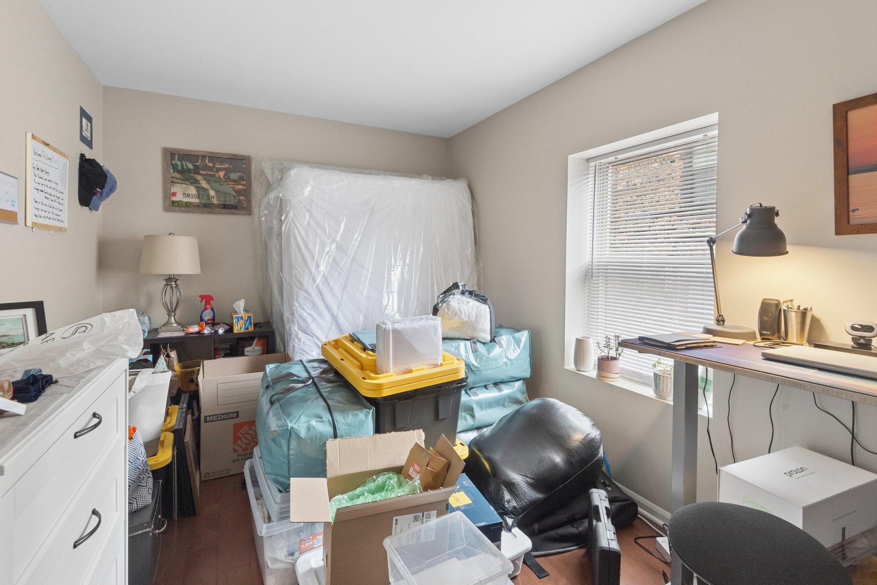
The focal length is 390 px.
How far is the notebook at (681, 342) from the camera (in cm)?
131.0
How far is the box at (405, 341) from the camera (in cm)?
192.5
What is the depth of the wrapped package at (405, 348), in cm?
192.5
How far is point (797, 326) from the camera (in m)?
1.269
